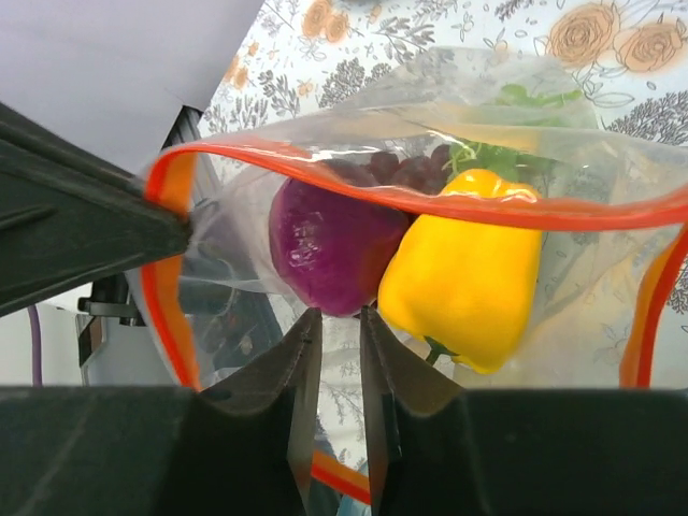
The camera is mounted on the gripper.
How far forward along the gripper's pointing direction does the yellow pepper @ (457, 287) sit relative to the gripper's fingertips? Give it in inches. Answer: 1.0 in
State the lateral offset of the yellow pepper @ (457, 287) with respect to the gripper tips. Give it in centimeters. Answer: right: 4.8 cm
